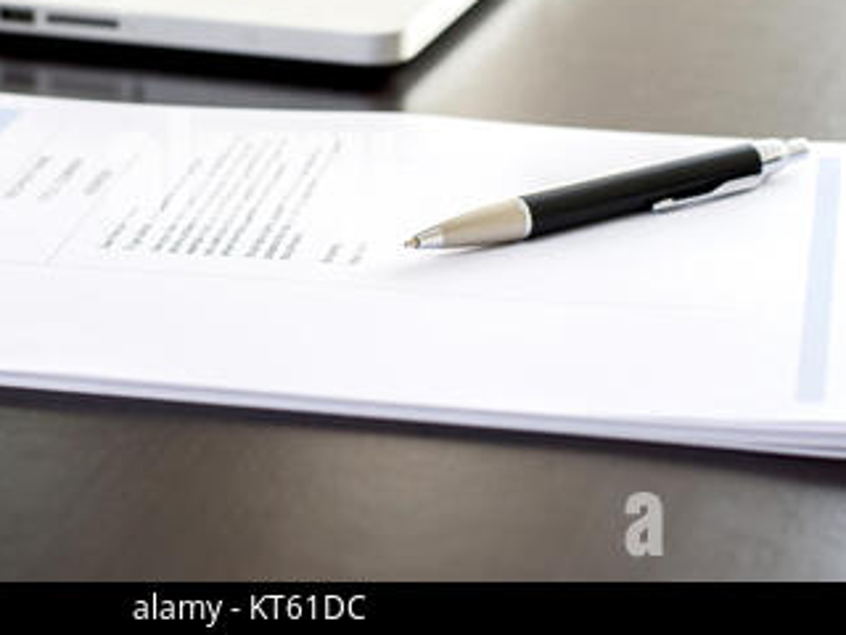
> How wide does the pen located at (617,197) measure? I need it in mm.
About 11 mm.
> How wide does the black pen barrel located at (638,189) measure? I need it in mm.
About 12 mm.
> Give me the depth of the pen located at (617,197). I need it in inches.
Somewhere near 33.7 in.
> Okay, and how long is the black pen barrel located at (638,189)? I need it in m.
About 0.070 m.
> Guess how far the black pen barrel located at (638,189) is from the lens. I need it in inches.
Somewhere near 33.8 in.
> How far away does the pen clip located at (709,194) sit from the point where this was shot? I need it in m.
0.871 m from the camera.
